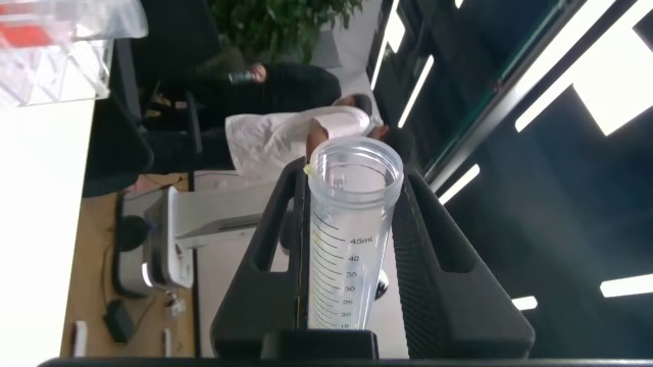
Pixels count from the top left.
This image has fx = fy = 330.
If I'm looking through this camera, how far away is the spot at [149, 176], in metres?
roughly 2.411m
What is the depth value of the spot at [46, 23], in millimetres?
roughly 241mm
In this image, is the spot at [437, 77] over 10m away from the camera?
no
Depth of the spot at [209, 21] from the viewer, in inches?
roughly 38.5in
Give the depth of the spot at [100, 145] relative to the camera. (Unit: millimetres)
roughly 602mm
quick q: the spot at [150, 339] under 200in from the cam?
yes
